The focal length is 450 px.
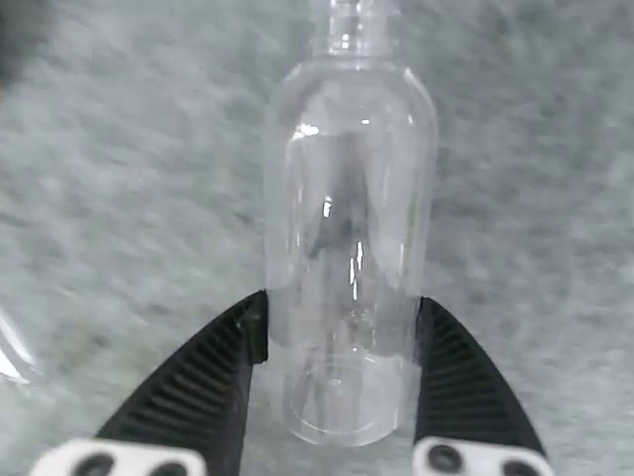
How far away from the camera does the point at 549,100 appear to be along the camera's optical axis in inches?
4.93

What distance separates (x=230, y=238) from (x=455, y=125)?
0.07 m

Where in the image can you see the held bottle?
(352,198)

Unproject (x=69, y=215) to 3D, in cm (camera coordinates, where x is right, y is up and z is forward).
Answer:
(-7.9, 0.7, 13.9)

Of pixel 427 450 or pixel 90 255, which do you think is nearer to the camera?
pixel 427 450

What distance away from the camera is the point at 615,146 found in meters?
0.13

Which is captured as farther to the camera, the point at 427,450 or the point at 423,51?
the point at 423,51

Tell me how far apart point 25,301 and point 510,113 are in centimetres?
16.4

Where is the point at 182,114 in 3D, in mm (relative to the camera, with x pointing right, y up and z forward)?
(-41, 35, 127)

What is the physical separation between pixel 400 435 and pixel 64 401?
0.12m

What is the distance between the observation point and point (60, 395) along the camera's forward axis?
0.534ft

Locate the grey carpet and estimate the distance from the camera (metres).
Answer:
(120, 149), 0.131 metres

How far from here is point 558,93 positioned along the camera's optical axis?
0.12 meters

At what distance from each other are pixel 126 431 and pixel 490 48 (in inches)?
4.88

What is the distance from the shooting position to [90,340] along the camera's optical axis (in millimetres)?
154

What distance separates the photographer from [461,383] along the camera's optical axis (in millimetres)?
96

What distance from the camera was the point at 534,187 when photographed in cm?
13.4

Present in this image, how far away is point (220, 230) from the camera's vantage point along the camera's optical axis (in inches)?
5.48
